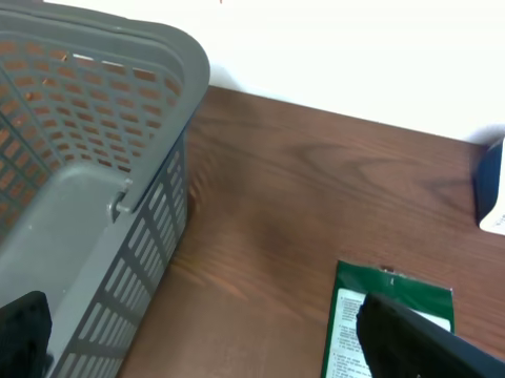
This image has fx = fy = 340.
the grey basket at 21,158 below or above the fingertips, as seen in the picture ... Above.
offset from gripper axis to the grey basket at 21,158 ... Left 247 mm and down 93 mm.
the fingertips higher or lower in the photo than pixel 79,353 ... Higher.
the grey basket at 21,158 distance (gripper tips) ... 449 mm.
